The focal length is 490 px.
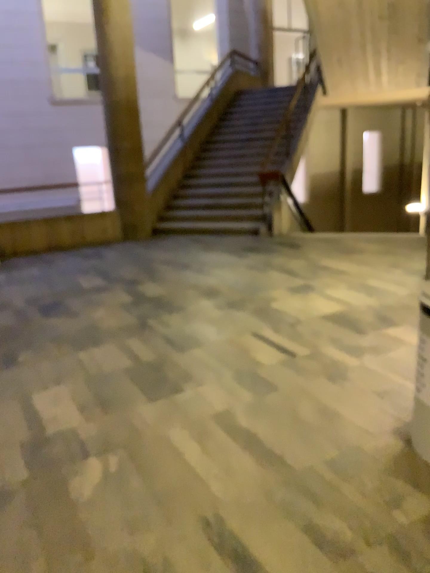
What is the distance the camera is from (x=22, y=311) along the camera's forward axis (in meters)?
4.32

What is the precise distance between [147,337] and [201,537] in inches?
77.1

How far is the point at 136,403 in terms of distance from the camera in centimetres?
268

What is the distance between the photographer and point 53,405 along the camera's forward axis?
8.85 ft

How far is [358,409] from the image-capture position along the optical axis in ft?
8.16

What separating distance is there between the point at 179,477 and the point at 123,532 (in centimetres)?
36

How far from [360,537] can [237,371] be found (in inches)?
54.1

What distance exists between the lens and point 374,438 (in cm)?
225

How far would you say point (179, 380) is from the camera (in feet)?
9.53

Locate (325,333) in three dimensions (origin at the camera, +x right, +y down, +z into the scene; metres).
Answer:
(0.79, 0.38, 3.49)

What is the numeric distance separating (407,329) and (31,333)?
9.25 feet

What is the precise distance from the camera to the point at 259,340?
135 inches

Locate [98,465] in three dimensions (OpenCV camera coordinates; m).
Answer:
(-0.51, 0.82, 2.15)

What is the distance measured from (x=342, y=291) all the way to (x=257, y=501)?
283cm

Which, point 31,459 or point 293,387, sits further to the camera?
point 293,387

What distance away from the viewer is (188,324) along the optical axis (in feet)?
12.4

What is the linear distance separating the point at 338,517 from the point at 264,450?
1.60ft

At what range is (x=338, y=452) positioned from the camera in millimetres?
2160

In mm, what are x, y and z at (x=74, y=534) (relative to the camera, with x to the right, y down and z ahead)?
(-508, 924, 1766)
